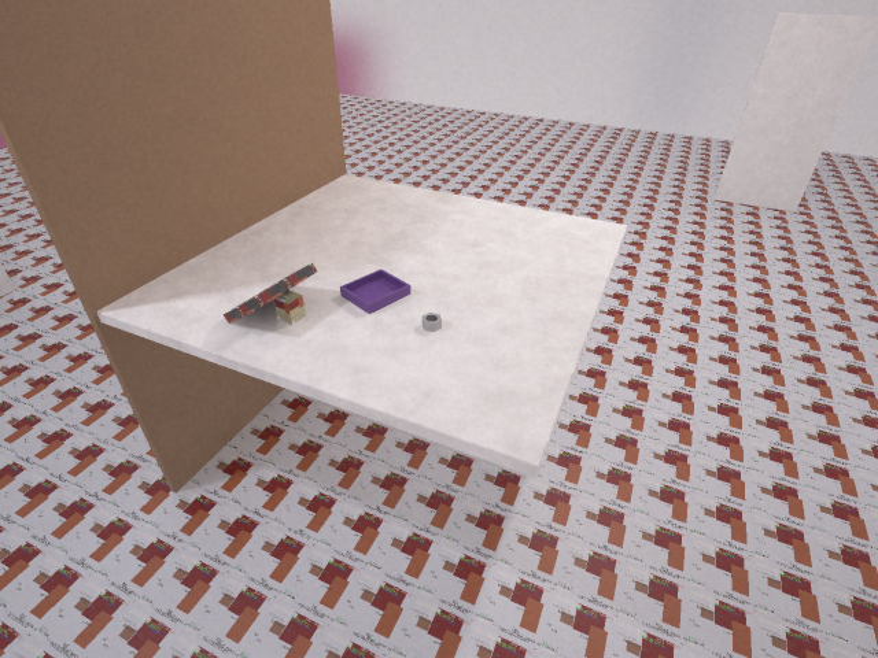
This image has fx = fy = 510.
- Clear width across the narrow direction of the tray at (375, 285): 94 millimeters
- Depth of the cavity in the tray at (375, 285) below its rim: 19 millimeters
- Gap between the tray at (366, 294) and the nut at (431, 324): 105 millimeters
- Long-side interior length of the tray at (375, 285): 110 millimeters
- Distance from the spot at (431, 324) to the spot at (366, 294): 203 millimeters
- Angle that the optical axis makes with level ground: 36°
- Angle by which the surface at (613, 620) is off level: 0°
